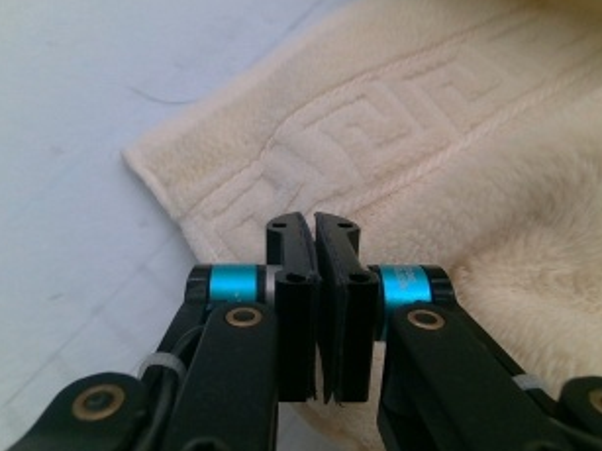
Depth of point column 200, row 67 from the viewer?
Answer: 0.190 m.
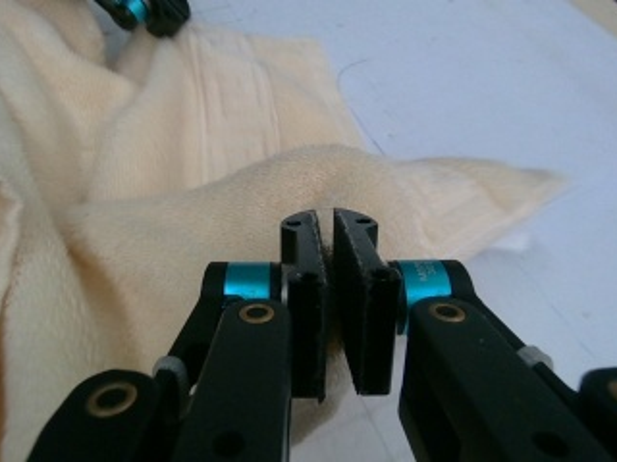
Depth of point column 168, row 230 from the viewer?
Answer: 0.155 m.
